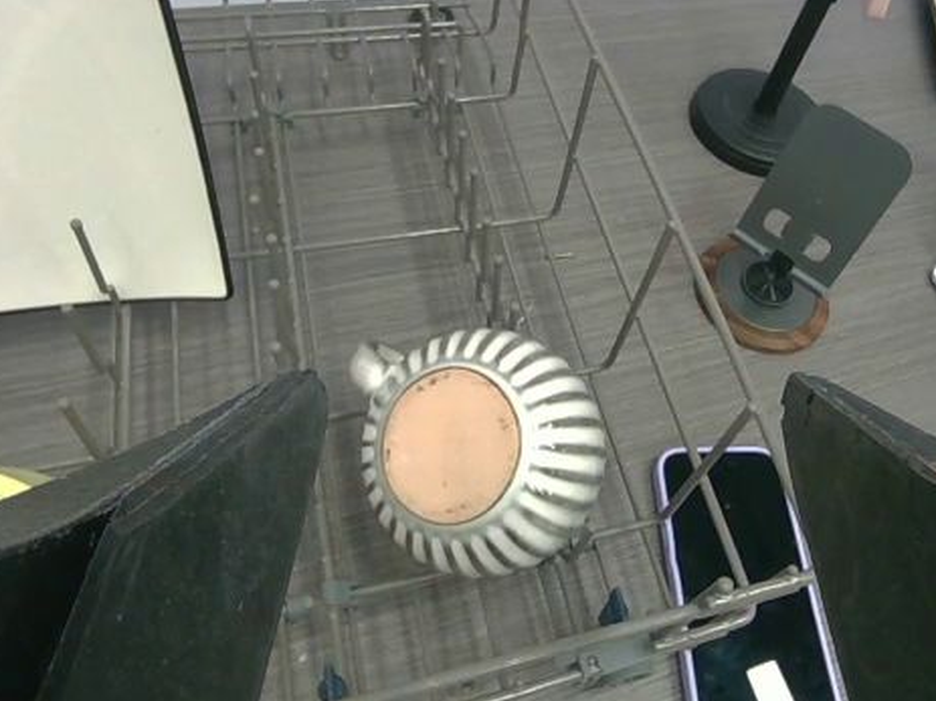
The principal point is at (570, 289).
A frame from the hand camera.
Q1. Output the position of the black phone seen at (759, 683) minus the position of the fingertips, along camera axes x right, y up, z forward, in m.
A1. (0.094, -0.172, 0.230)

